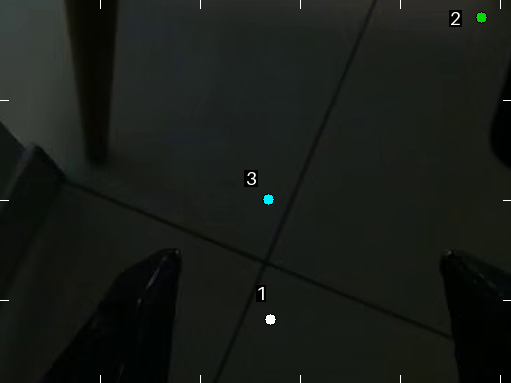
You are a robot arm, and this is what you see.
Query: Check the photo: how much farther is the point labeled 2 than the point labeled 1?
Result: Around 13.5cm.
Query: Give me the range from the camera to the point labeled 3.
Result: Around 74.9cm.
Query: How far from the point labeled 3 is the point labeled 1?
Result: Around 14.8cm.
